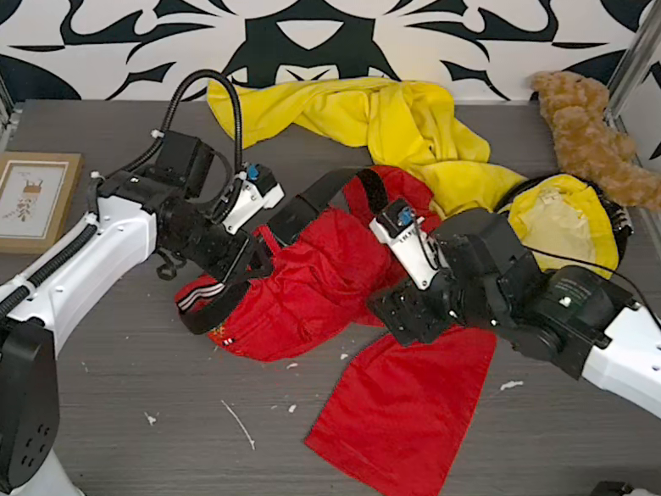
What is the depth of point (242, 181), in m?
0.769
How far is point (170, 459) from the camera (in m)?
0.848
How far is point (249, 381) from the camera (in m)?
0.889
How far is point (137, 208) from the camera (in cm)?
61.7
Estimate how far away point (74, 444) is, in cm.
85.4
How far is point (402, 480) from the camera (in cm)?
81.1
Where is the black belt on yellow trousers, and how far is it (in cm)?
(624, 232), 102.0 cm
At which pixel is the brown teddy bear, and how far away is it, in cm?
(588, 142), 106.9 cm
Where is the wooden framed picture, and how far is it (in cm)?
(25, 203), 106.6 cm
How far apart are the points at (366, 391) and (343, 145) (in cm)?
44.1
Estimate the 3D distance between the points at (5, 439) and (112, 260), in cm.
16.6
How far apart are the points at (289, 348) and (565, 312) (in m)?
0.429
